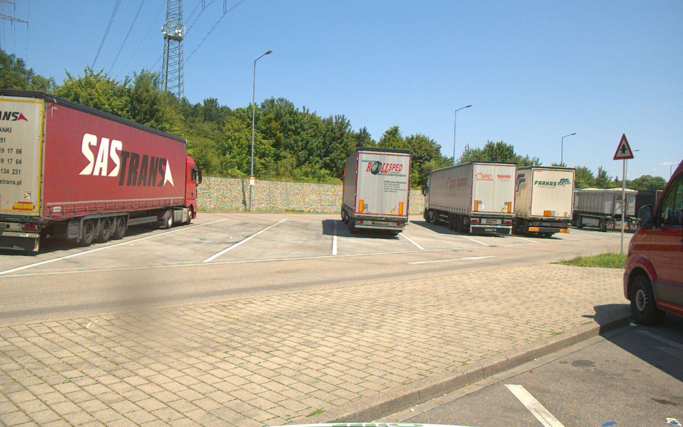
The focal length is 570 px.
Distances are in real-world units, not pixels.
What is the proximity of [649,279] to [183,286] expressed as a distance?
7688mm

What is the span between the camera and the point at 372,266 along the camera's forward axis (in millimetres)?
14953

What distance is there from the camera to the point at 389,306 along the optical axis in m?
8.28

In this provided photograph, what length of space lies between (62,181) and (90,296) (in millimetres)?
7157

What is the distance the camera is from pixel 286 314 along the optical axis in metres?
7.33

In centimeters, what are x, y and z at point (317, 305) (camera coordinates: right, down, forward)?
(-42, 130, 825)

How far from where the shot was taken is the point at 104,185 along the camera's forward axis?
18.4 metres

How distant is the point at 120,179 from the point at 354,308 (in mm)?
14298

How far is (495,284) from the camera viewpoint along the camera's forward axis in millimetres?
10824

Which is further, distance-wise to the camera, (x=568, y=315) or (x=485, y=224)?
(x=485, y=224)

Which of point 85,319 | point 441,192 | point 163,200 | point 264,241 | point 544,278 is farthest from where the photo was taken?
point 441,192

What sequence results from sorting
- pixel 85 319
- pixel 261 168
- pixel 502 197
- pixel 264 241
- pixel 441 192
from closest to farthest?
pixel 85 319
pixel 264 241
pixel 502 197
pixel 441 192
pixel 261 168

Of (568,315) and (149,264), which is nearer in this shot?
(568,315)

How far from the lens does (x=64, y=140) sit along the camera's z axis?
1565 cm

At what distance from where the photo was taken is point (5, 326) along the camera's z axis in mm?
6850

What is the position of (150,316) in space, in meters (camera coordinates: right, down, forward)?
(-2.37, 1.23, 6.93)

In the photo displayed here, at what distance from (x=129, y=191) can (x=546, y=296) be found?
15755 millimetres

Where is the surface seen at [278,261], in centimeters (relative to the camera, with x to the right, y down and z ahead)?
(-193, 139, 1617)

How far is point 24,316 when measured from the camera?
746 cm

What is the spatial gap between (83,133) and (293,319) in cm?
1233

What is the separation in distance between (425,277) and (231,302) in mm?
4654

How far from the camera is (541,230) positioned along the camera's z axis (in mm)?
33175
